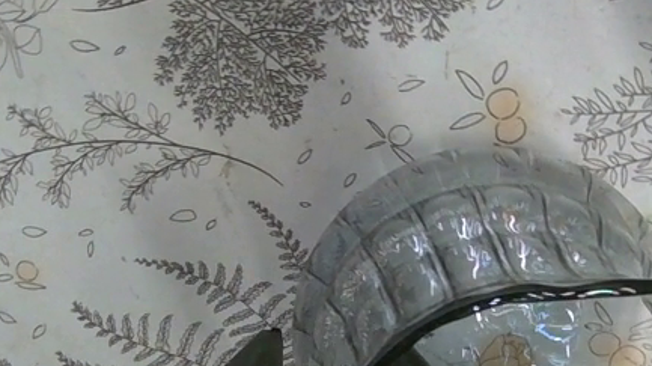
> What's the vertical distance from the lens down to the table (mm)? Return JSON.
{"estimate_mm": 199}
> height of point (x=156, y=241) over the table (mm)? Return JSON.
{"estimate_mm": 0}
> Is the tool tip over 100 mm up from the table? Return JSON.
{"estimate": false}
